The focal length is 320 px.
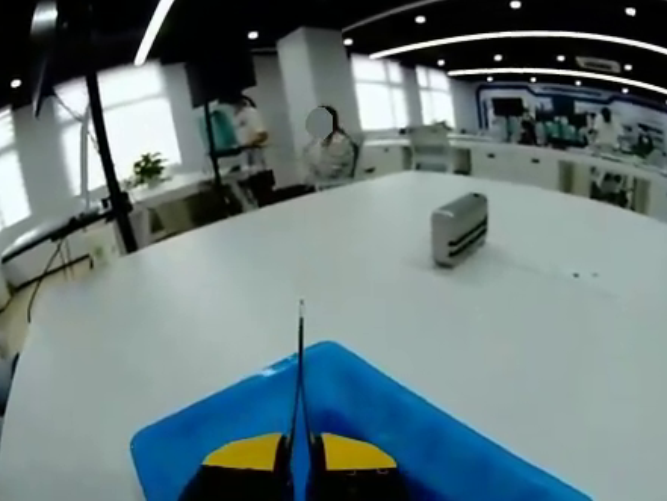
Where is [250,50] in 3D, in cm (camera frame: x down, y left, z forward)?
(-114.3, 42.7, 151.0)

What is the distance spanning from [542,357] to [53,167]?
14.906 ft

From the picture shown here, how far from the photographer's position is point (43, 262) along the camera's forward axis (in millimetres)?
2828

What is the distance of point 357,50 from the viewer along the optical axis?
481.4cm

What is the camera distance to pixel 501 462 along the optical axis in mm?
90

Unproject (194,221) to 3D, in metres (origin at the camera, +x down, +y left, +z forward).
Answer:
(-0.286, 1.276, 2.757)

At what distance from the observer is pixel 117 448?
14.8 centimetres

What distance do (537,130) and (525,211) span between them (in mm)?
5381

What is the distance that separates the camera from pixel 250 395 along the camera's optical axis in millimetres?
145

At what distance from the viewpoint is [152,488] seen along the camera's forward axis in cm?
8.8

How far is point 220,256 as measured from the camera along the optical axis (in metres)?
0.478

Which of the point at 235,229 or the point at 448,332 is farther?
the point at 235,229

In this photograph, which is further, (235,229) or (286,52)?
(286,52)

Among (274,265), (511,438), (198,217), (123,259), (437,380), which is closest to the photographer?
(511,438)

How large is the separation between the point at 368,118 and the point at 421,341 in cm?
539.8

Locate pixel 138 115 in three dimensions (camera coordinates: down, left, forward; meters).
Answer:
(-1.838, 2.452, 3.337)

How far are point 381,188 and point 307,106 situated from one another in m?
3.468

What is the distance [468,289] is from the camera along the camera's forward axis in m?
0.312

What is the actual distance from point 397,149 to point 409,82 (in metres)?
3.500

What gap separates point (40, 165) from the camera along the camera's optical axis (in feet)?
8.553

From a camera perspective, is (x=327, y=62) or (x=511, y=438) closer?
(x=511, y=438)

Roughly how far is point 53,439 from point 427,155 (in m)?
3.023

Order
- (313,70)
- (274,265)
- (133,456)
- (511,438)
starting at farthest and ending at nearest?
(313,70) → (274,265) → (511,438) → (133,456)
